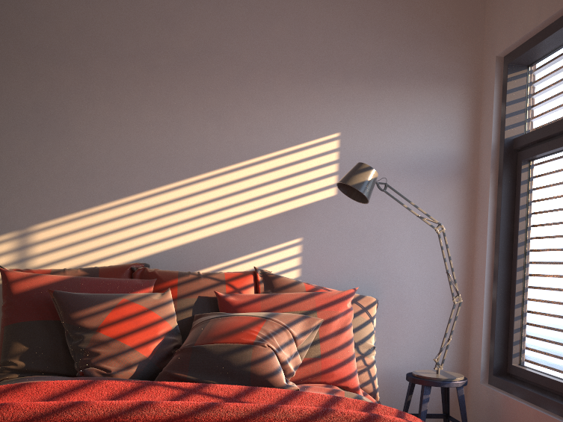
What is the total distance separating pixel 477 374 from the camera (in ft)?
12.6

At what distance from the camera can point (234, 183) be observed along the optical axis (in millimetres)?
3925

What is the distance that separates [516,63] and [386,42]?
0.77 m

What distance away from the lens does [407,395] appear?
3.64 m

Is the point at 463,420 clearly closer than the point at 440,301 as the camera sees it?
Yes

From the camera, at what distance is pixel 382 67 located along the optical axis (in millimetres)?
4067

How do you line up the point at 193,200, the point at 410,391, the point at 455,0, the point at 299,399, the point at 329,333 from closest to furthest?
the point at 299,399 < the point at 329,333 < the point at 410,391 < the point at 193,200 < the point at 455,0

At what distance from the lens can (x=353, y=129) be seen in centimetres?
402

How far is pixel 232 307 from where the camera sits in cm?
334

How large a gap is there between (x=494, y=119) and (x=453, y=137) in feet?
0.90

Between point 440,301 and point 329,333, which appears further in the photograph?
point 440,301

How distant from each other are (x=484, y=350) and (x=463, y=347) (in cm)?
20

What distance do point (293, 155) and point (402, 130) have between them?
0.69 meters

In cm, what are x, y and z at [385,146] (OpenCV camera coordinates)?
(63, -39, 403)

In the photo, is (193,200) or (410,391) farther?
(193,200)

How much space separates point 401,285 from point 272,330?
4.22 ft

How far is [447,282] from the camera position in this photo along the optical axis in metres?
4.01

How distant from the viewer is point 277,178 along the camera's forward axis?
395 centimetres

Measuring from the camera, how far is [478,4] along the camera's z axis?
164 inches

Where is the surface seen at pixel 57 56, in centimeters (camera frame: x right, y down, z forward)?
(-126, -87, 388)

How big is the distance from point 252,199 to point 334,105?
754mm

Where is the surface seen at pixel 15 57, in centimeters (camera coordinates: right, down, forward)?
(-149, -85, 385)

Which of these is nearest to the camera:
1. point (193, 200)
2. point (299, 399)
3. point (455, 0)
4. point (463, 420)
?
point (299, 399)
